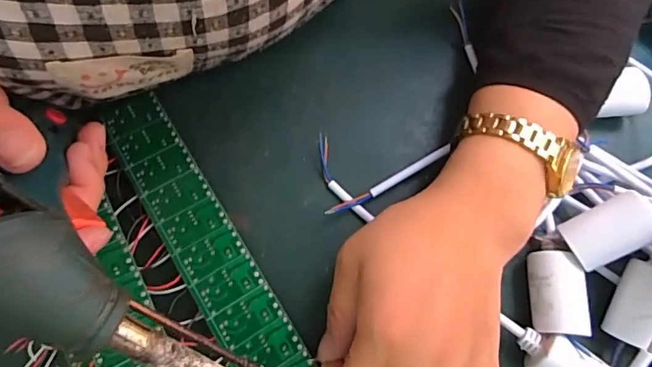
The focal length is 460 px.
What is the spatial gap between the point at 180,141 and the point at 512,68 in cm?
19.5

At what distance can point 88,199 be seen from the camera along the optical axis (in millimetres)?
214

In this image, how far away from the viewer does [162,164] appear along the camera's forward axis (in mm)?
275

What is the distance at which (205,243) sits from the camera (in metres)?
0.263

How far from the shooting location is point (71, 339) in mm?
150

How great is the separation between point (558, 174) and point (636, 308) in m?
0.082

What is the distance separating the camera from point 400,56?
322mm

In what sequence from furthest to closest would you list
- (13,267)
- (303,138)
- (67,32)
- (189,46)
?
(303,138) > (189,46) > (67,32) > (13,267)

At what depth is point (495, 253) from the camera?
9.14 inches

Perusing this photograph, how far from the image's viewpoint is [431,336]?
0.663 ft

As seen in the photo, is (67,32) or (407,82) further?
(407,82)

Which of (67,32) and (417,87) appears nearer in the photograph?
(67,32)

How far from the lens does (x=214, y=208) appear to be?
27.1cm

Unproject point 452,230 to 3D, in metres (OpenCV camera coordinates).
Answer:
(0.060, 0.022, 0.226)

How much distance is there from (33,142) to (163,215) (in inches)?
4.17

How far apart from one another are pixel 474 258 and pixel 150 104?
0.210 meters

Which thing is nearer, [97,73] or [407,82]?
[97,73]

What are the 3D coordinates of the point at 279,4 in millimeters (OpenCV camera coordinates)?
(-20, -76, 194)

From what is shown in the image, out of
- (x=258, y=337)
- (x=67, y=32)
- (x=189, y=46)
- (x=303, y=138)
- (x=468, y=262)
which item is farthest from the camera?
(x=303, y=138)

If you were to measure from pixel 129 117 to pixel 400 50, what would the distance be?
18.6 centimetres

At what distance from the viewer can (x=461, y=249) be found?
0.225 meters

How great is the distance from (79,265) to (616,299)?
26.5 cm

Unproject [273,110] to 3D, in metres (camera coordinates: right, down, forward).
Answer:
(-0.035, -0.049, 0.303)
